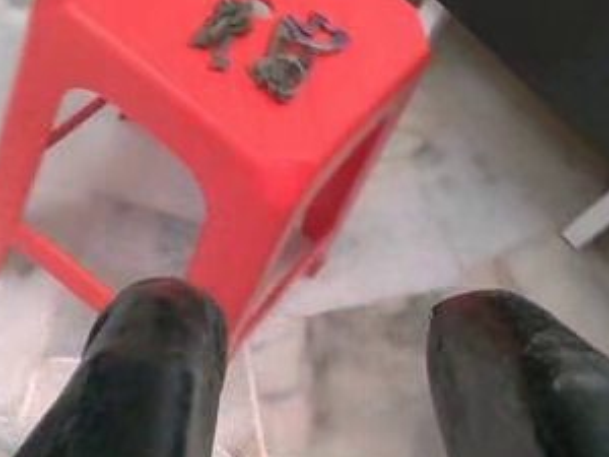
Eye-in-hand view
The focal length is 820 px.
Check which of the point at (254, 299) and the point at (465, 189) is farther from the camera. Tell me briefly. The point at (465, 189) is the farther one.
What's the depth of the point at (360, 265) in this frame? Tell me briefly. About 1.138 m.
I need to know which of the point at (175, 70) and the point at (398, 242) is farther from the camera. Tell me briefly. That's the point at (398, 242).
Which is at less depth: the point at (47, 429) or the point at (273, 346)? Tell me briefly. It's the point at (47, 429).
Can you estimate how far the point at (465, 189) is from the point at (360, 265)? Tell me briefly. Somewhere around 0.254 m.
